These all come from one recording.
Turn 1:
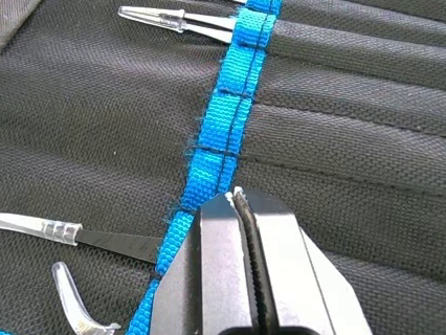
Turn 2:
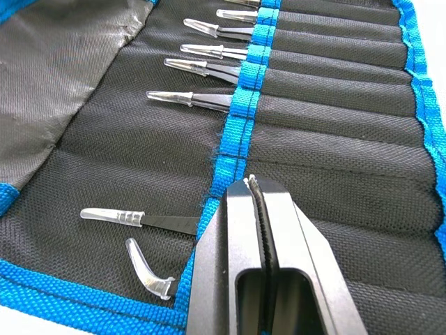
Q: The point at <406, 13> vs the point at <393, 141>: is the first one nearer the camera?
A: No
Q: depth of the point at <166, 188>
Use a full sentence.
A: The z-distance from the camera to the point at <166, 188> is 4.1 inches.
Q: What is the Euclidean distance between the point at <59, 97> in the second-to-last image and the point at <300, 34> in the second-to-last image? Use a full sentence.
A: The Euclidean distance from the point at <59, 97> in the second-to-last image to the point at <300, 34> in the second-to-last image measures 3.1 inches.
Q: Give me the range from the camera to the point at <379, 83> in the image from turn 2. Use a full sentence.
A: The depth of the point at <379, 83> in the image from turn 2 is 5.2 inches.
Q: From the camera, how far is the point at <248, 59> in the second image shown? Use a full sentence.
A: The photo places the point at <248, 59> in the second image shown at a depth of 5.5 inches.
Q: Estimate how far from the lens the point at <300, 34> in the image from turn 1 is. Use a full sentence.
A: The point at <300, 34> in the image from turn 1 has a depth from the camera of 5.3 inches.
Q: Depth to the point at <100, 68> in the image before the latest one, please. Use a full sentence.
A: The scene depth at the point at <100, 68> in the image before the latest one is 4.9 inches.
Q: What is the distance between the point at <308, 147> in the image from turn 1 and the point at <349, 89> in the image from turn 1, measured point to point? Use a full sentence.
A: distance from the point at <308, 147> in the image from turn 1 to the point at <349, 89> in the image from turn 1 is roughly 1.0 inches
